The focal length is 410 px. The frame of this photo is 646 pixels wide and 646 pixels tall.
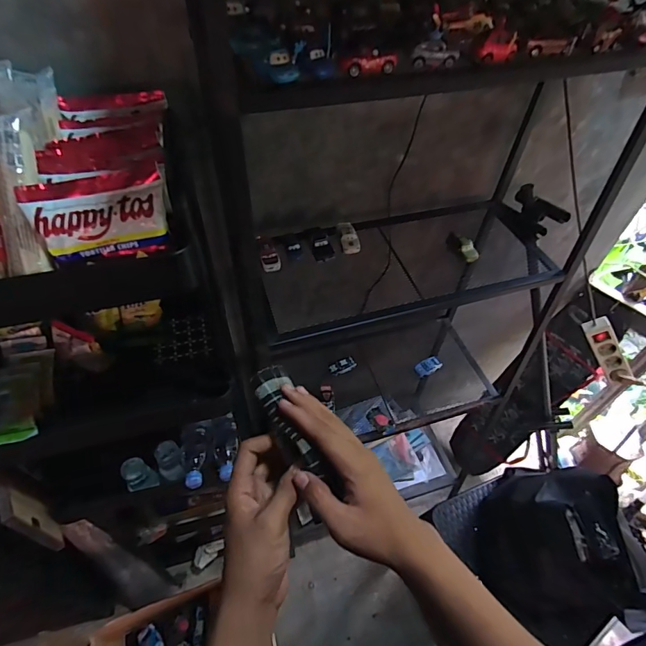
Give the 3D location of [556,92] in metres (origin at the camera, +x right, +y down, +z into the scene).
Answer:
(0.392, -0.387, 0.691)

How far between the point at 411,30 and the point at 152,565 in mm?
1236

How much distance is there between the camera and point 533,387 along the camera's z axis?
1305 millimetres

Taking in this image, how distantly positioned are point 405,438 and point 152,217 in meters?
1.03

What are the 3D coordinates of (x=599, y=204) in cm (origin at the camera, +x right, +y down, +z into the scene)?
(42.0, -18.0, 62.4)

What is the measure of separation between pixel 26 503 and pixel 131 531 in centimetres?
30.7

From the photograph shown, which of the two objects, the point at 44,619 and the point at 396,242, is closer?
the point at 396,242

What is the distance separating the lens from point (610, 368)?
97.6 centimetres

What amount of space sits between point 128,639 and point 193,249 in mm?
809

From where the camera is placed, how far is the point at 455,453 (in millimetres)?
1501

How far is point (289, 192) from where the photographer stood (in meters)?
0.74

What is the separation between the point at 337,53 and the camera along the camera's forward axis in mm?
430

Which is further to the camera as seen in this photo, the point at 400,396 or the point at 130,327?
the point at 400,396

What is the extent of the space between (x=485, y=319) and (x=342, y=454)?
105.0 centimetres

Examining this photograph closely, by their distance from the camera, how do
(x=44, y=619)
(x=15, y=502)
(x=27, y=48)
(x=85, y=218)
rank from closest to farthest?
(x=85, y=218), (x=27, y=48), (x=15, y=502), (x=44, y=619)

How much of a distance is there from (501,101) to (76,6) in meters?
0.64

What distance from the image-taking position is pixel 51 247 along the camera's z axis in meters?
0.41

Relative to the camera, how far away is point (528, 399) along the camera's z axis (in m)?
1.34

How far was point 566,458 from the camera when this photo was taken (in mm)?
1457

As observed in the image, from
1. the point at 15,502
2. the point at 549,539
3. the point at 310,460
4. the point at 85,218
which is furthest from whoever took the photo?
the point at 549,539

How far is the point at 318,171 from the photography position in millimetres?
732

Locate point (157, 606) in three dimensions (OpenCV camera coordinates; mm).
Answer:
(-335, 573, 833)
